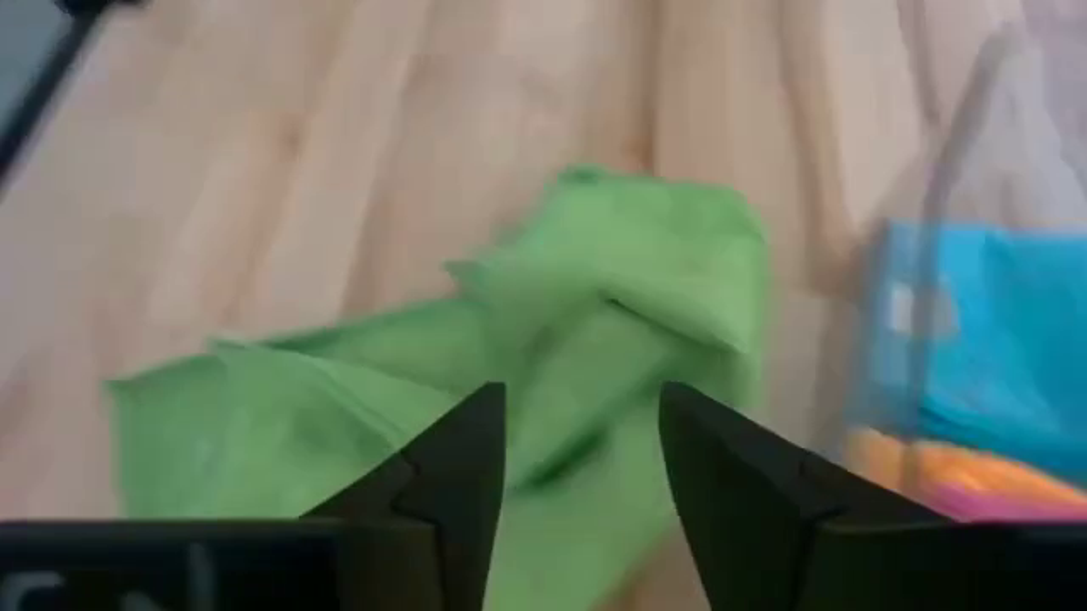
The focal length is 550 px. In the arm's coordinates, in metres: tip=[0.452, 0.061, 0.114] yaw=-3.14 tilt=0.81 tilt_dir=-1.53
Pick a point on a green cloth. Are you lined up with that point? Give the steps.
Green cloth: pixel (225, 421)
Where the gripper would land if lowered straight down: (579, 481)
Error right in the picture ≈ -0.142 m
Error up in the picture ≈ 0.023 m
Picture right, in the arm's axes = (cos(yaw), sin(yaw)) = (cos(-3.14), sin(-3.14)) = (-1.000, -0.002)
Picture up, in the arm's axes = (-sin(yaw), cos(yaw)) = (0.002, -1.000)
Move = error right * picture right + error up * picture up = -0.142 * (-1.000, -0.002) + 0.023 * (0.002, -1.000) = (0.142, -0.023) m
Target = tip + move = (0.452, 0.061) + (0.142, -0.023) = (0.594, 0.038) m
Length of the move = sqrt(0.142^2 + (-0.023)^2) = 0.144 m
Lined up (within 0.02 m)? 0.144 >= 0.02, so no
